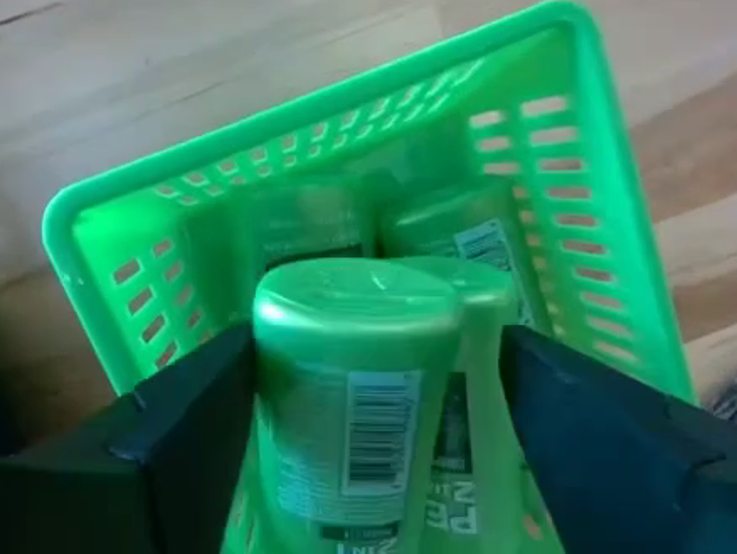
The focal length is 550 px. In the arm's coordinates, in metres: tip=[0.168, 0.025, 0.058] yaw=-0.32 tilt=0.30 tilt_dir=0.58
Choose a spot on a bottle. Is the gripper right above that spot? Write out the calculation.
Bottle: pixel (354, 317)
Spot straight below the gripper: (376, 350)
Error right in the picture ≈ -0.010 m
Error up in the picture ≈ 0.012 m
Picture right, in the arm's axes = (cos(yaw), sin(yaw)) = (cos(-0.32), sin(-0.32)) = (0.949, -0.315)
Picture up, in the arm's axes = (-sin(yaw), cos(yaw)) = (0.315, 0.949)
Move = error right × picture right + error up × picture up = -0.010 × (0.949, -0.315) + 0.012 × (0.315, 0.949) = (-0.006, 0.015) m
Target = tip + move = (0.168, 0.025) + (-0.006, 0.015) = (0.162, 0.040) m
Length of the move = √((-0.006)² + 0.015²) = 0.016 m
Lined up (within 0.02 m)? 0.016 < 0.02, so yes
